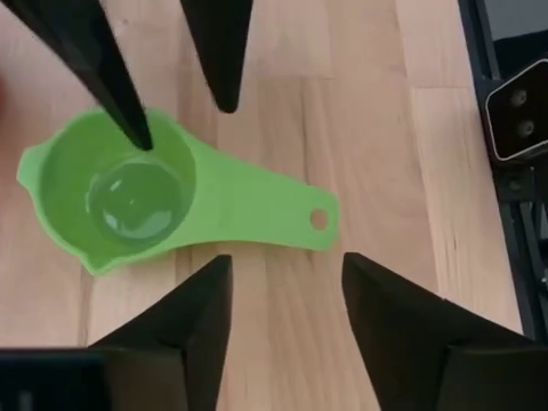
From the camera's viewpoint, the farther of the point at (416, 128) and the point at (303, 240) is the point at (416, 128).
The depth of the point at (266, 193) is 165 millimeters.
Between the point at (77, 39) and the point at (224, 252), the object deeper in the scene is the point at (224, 252).
